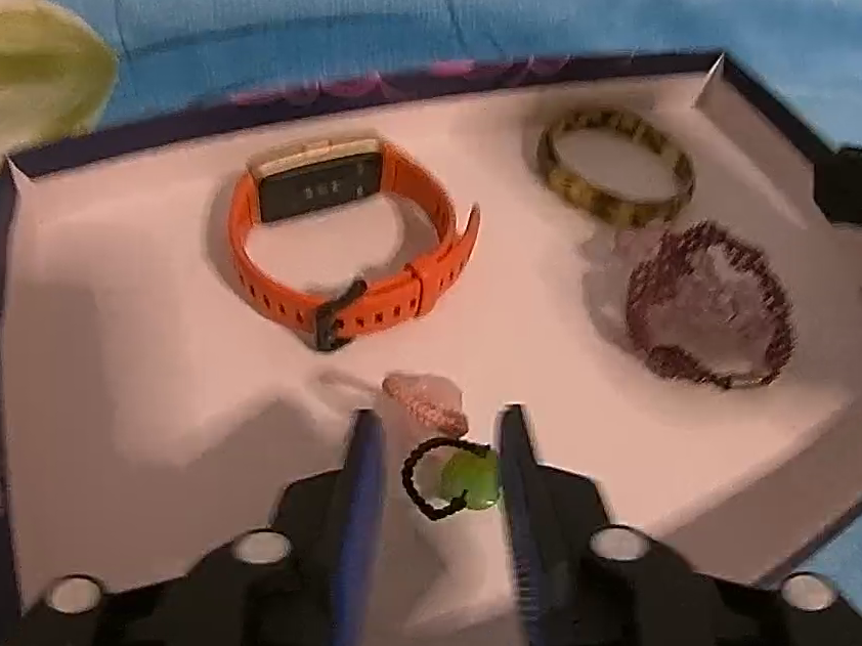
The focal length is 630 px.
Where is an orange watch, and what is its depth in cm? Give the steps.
Position in the image: (308, 177)
Edges: (248, 166), (431, 308)
Size in the image = √((431 - 248)² + (308 - 166)²) = 232 px
Actual size ≈ 6.7 cm
Distance from the camera = focal length × actual size / size in the image = 630 × 6.7 / 232 = 18.2 cm
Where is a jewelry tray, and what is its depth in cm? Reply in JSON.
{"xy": [137, 413], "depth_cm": 14.5}
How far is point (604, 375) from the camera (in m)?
0.171
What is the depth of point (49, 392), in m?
0.143
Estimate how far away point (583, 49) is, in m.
0.303
